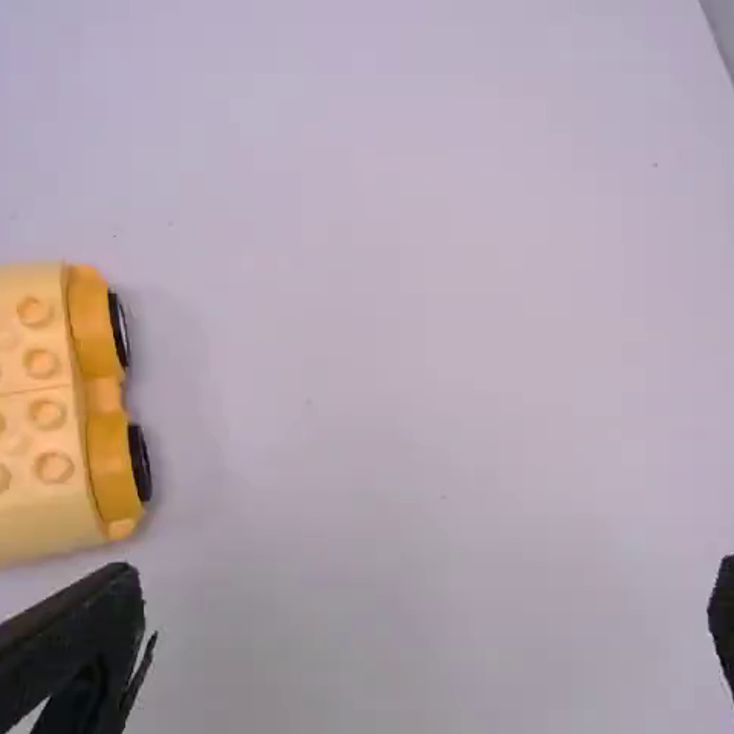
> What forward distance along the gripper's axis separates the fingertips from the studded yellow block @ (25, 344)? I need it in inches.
around 3.6 inches
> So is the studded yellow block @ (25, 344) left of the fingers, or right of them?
left
